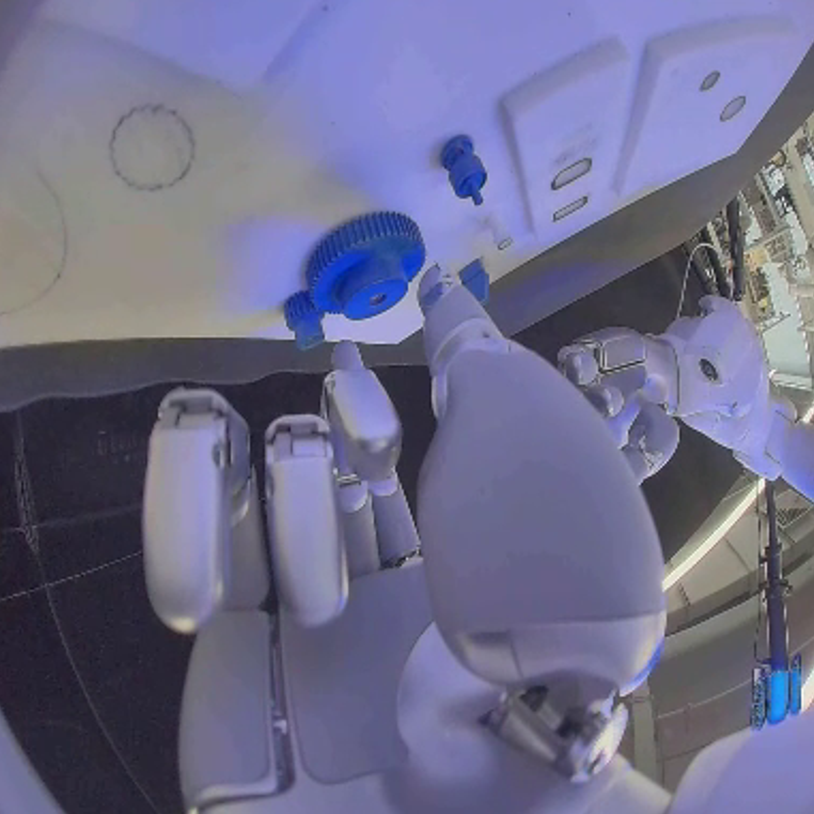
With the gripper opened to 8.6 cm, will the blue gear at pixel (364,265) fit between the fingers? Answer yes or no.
yes

